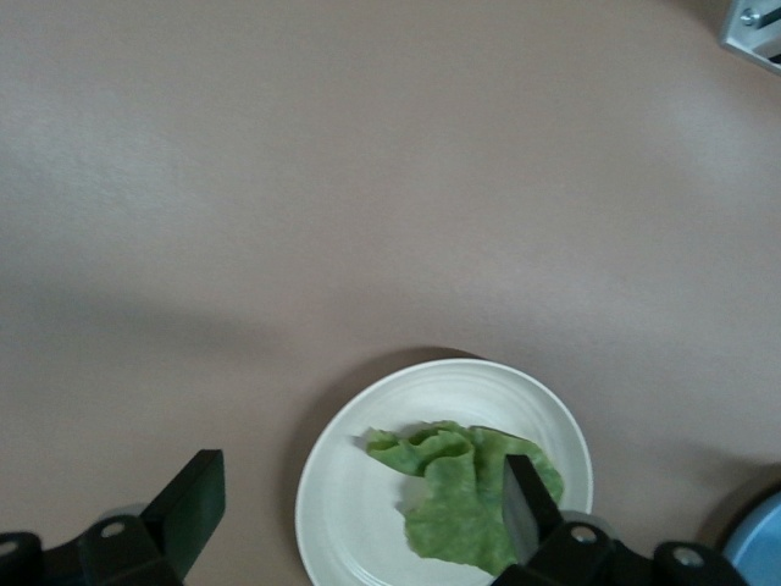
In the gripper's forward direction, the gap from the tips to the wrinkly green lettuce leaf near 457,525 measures 143 millimetres.
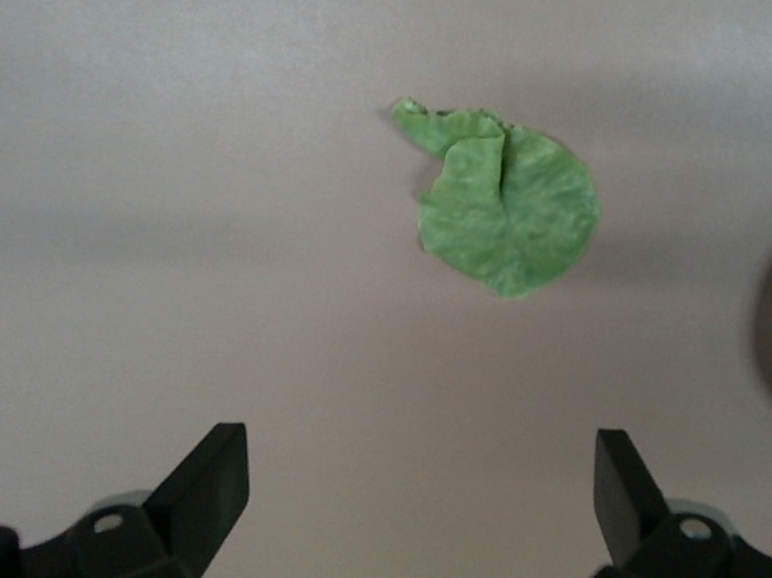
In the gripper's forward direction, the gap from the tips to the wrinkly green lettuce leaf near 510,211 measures 215 millimetres.
